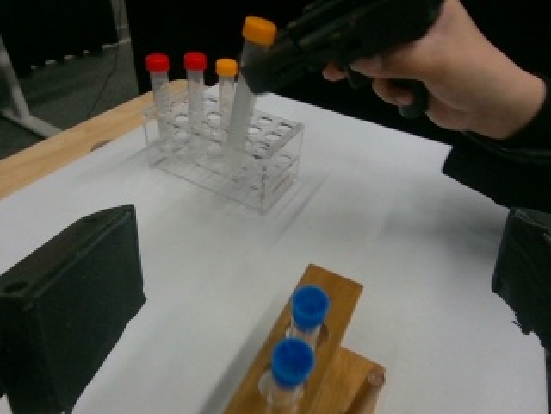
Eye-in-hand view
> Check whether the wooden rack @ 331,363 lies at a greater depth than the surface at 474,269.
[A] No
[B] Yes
A
